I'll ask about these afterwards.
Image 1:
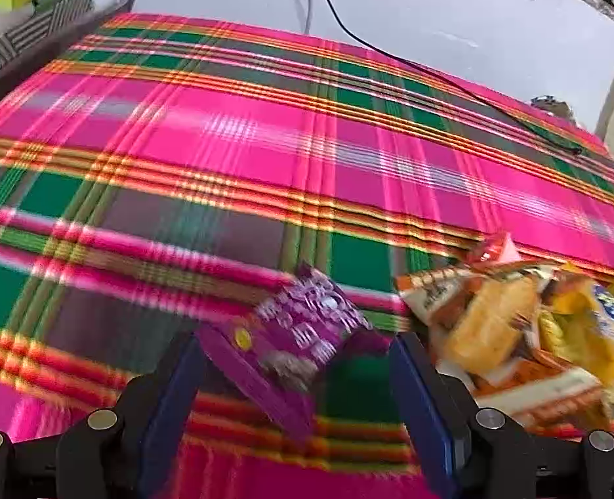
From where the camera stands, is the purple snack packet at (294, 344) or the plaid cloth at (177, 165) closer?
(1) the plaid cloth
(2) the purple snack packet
2

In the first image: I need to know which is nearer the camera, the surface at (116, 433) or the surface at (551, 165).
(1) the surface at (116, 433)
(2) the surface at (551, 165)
1

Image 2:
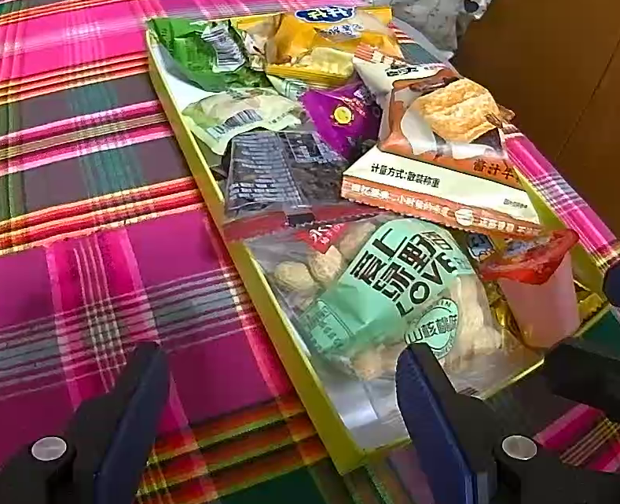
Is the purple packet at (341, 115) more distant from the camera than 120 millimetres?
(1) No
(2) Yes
2

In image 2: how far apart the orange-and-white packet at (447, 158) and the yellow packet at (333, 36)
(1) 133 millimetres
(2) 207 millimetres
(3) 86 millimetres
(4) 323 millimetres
1

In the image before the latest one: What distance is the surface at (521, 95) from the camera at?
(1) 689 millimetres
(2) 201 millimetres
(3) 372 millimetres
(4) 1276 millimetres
1

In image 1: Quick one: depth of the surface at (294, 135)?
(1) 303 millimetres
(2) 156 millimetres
1

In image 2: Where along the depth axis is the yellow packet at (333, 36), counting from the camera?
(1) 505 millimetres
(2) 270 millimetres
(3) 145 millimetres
2

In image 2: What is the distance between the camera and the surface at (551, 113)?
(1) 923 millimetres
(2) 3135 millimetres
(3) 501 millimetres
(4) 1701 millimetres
1

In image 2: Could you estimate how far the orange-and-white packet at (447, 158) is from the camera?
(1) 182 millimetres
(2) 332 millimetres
1

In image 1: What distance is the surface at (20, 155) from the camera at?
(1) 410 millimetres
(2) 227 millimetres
2

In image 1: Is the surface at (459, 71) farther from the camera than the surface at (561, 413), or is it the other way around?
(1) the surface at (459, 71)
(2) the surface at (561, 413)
1

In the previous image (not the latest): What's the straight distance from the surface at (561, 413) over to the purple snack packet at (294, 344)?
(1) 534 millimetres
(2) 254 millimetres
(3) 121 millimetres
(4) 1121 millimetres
3

